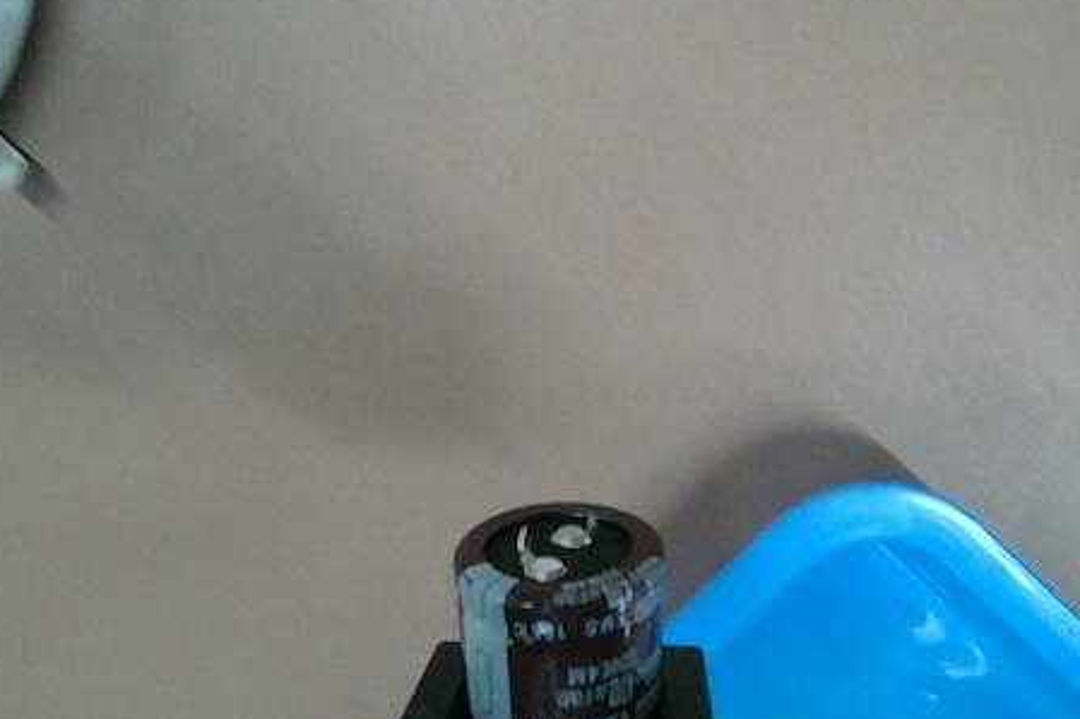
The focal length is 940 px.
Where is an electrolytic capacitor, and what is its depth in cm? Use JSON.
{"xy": [564, 669], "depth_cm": 12.5}
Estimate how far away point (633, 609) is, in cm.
12.7
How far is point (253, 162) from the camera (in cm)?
24.3
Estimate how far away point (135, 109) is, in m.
0.240
